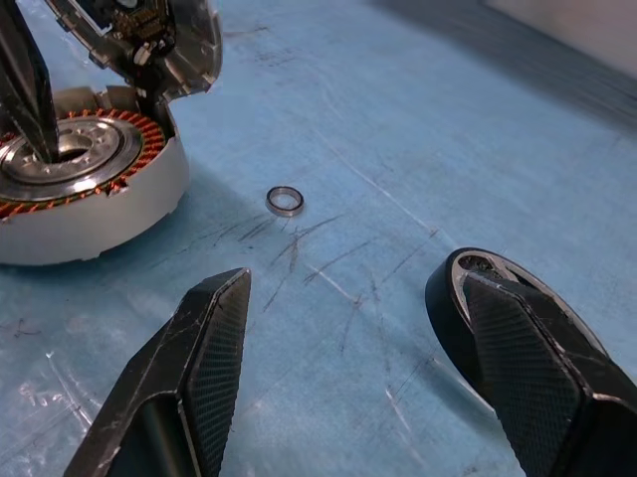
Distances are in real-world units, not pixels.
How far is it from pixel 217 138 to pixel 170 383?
0.19m

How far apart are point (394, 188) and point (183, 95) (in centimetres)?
13.0

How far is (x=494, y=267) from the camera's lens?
7.32 inches

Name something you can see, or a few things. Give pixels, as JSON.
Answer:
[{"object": "thin small ring", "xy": [285, 201]}]

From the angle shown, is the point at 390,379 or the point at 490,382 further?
the point at 390,379

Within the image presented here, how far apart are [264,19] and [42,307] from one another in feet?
1.07

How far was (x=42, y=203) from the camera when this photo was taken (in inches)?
5.53

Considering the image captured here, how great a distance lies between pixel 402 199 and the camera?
23.2cm

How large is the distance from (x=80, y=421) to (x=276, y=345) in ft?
0.23

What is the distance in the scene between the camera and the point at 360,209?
219 millimetres

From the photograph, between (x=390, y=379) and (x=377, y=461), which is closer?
(x=377, y=461)

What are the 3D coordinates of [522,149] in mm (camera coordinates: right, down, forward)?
(162, -70, 303)

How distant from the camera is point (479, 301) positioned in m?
0.10

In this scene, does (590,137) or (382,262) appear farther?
(590,137)

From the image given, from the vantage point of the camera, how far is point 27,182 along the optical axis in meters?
0.15

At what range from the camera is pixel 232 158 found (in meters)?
0.22

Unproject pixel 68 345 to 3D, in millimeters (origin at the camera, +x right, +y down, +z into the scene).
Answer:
(-91, 39, 143)

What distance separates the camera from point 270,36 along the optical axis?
0.34m
